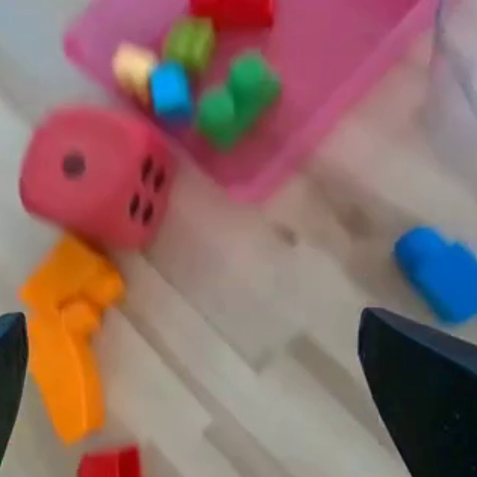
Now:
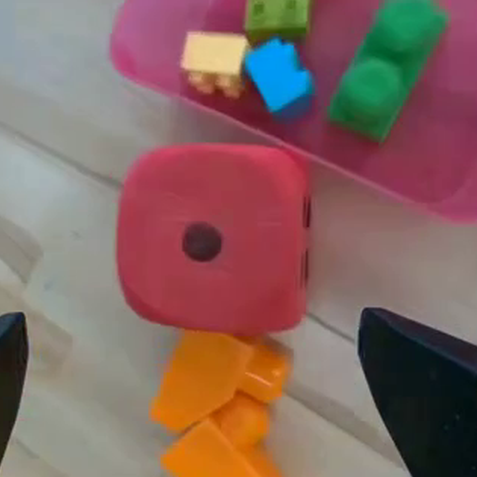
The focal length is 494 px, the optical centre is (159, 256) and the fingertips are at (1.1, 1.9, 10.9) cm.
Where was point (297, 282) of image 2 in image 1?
[126, 212]
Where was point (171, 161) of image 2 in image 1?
[72, 112]
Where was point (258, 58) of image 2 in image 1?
[158, 72]
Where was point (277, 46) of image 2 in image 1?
[172, 67]
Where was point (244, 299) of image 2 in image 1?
[87, 206]
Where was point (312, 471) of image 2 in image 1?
[118, 371]
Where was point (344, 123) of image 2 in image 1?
[200, 130]
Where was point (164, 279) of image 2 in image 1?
[44, 182]
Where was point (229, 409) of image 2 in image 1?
[72, 303]
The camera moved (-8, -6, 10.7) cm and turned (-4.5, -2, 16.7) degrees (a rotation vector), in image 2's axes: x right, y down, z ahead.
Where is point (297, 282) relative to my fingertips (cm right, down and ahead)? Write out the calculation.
Same point in image 1: (126, 212)
Lens distortion: small
With the camera's turn undone = (126, 212) rotated by (4.5, 2, -16.7) degrees = (126, 182)
Parallax in x = 126 - 297 = -171 px
Pixels from centre = 126 - 159 = -33 px
Depth = (focal length · move right - pixels from centre · move ahead) / parallax = (494 · (-8) - (-33) · 10.7) / (-171) = (-3952 - (-353.1)) / (-171) = -3598.9 / (-171) = 21.0 cm
Right of the camera = (x - centre x) · depth / focal length = (297 - 159) · 21.0 / 494 = 5.9 cm
Down from the camera = (y - centre y) · depth / focal length = (282 - 256) · 21.0 / 494 = 1.1 cm
Offset = (right, down, depth) - fingertips = (5.9, 1.1, 21.0) - (1.1, 1.9, 10.9) = (4.8, -0.8, 10.1) cm
Between the fingers? no
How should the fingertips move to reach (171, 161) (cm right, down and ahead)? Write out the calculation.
Same point in image 1: (72, 112)
Lens distortion: small
With the camera's turn undone = (72, 112) rotated by (4.5, 2, -16.7) degrees = (44, 100)
Parallax in x = 44 - 171 = -127 px
Pixels from centre = 44 - 159 = -115 px
Depth = (focal length · move right - pixels from centre · move ahead) / parallax = (494 · (-8) - (-115) · 10.7) / (-127) = (-3952 - (-1230.5)) / (-127) = -2721.5 / (-127) = 21.4 cm
Right of the camera = (x - centre x) · depth / focal length = (171 - 159) · 21.4 / 494 = 0.5 cm
Down from the camera = (y - centre y) · depth / focal length = (161 - 256) · 21.4 / 494 = -4.1 cm
Offset = (right, down, depth) - fingertips = (0.5, -4.1, 21.4) - (1.1, 1.9, 10.9) = (-0.6, -6.0, 10.5) cm
Between the fingers? no
